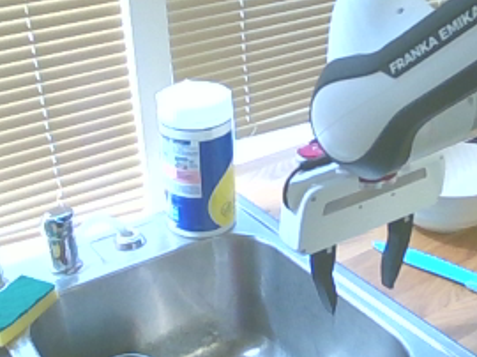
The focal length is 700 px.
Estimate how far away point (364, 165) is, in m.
0.55
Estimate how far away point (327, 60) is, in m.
0.67
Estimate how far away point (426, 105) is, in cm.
49.1
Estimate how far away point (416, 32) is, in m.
0.49
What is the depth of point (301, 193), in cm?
67.5
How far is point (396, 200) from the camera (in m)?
0.74
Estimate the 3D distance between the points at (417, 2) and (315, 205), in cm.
21.1
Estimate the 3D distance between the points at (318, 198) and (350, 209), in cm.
4.8
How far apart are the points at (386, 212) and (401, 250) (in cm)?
7.2
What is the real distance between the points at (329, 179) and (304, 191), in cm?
2.9
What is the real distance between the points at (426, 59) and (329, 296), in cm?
34.8
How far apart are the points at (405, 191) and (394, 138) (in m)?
0.24
